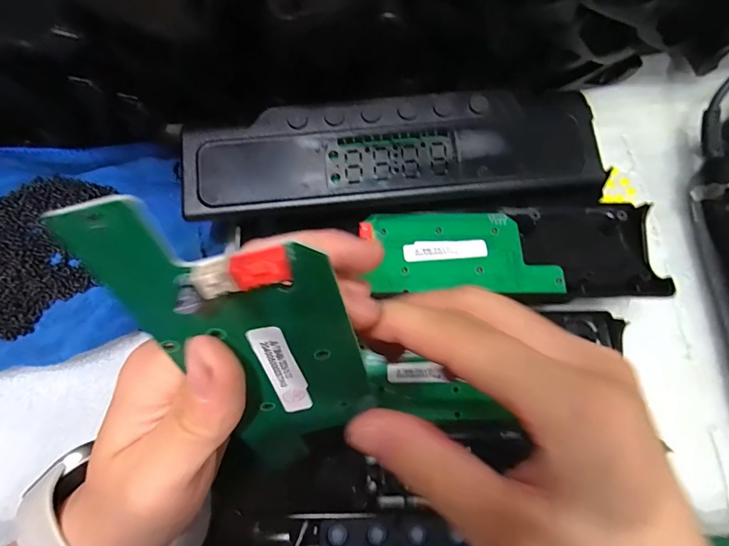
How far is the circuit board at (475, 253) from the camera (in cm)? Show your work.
Edges: (365, 276), (564, 276)
True span: about 11.9 cm
Apparent span = 564 - 365 = 199 px
Focal length: about 410 px
Distance = focal length * true span / apparent span = 410 * 11.9 / 199 = 24.5 cm
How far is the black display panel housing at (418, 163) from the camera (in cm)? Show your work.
Edges: (182, 169), (594, 133)
True span: about 25.1 cm
Apparent span = sqrt((594 - 182)^2 + (169 - 133)^2) = 414 px
Distance = focal length * true span / apparent span = 410 * 25.1 / 414 = 24.9 cm
